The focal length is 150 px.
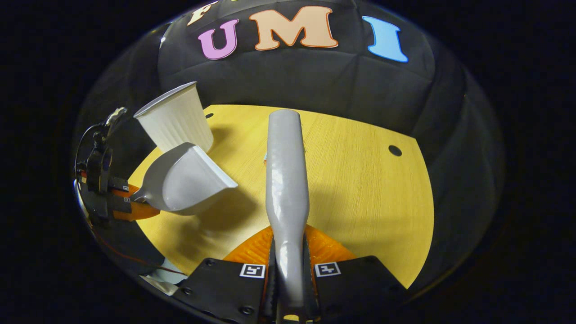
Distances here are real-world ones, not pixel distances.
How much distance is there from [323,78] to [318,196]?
497 millimetres

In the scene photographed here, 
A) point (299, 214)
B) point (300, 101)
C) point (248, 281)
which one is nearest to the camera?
point (248, 281)

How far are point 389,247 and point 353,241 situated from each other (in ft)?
0.273

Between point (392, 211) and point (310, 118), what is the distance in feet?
1.418

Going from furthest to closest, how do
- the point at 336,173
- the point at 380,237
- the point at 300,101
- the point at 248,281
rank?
1. the point at 300,101
2. the point at 336,173
3. the point at 380,237
4. the point at 248,281

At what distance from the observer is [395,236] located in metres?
0.208

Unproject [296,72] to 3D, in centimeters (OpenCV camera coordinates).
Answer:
(5.1, -45.7, 44.5)

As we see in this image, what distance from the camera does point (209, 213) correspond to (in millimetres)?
273

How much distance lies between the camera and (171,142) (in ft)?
0.958

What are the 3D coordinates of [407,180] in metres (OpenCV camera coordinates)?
(0.329, 0.013, 0.291)

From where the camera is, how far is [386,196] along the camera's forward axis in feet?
0.886

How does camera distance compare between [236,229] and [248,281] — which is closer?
[248,281]

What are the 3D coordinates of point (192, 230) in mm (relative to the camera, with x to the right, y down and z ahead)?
(-192, 129, 248)

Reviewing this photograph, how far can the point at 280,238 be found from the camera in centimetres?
9.2

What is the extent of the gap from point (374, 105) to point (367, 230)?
0.526 m

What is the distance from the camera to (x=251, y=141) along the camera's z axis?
0.420 m

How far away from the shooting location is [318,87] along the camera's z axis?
1.567ft

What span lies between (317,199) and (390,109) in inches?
20.81

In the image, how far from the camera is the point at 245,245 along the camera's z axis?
3.81 inches

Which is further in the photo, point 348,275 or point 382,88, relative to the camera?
point 382,88

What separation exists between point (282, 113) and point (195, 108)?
12.18 inches

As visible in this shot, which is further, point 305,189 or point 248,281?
point 305,189

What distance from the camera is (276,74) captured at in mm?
473
